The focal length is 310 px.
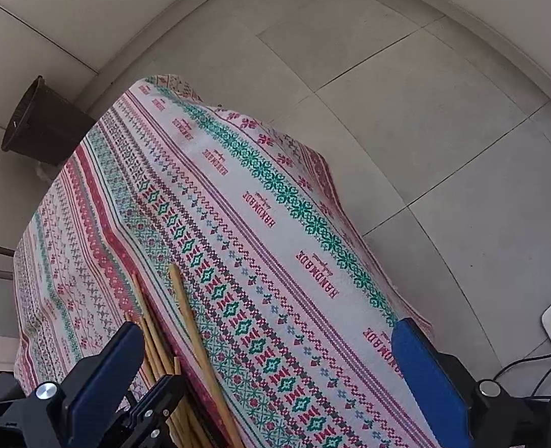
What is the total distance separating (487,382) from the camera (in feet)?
0.211

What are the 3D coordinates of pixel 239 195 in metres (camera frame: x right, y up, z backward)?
(-0.030, 0.024, -0.258)

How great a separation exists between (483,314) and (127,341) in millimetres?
448

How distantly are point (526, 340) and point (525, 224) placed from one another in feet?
0.567

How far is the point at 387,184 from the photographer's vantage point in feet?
1.556

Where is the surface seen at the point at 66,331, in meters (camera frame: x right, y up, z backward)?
(-0.274, -0.137, -0.324)

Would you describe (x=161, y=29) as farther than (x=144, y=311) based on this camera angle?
Yes

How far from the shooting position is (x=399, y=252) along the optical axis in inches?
17.29

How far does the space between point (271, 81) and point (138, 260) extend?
0.514 metres

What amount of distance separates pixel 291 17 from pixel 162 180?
64.8 cm

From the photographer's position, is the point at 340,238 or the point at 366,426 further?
the point at 340,238

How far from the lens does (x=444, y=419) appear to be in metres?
0.065

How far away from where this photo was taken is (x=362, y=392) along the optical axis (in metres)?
0.173

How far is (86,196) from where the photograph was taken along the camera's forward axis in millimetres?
359

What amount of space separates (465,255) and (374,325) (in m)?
0.300

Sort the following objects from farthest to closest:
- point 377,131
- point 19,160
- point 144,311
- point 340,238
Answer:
point 19,160, point 377,131, point 144,311, point 340,238

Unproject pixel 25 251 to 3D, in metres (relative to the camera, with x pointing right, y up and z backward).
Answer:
(-0.455, -0.043, -0.432)

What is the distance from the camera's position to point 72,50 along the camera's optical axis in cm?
77.2

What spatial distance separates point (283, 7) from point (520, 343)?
0.920 metres

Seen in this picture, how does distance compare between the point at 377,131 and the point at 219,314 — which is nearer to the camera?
the point at 219,314

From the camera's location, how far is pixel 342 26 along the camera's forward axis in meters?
0.606

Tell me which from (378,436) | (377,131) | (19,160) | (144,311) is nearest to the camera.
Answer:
(378,436)

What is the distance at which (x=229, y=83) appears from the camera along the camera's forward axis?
697mm
